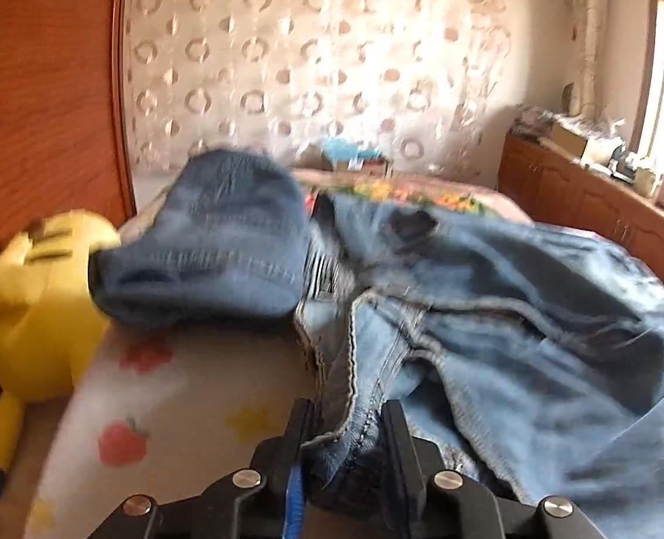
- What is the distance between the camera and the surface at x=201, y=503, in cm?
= 6.1
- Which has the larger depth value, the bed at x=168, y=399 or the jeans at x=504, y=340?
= jeans
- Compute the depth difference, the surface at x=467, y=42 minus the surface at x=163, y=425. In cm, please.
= 156.0
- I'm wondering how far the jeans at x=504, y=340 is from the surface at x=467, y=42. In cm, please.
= 217.5
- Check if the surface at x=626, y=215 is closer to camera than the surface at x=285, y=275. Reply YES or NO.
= NO
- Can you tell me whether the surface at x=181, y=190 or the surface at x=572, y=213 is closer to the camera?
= surface at x=181, y=190
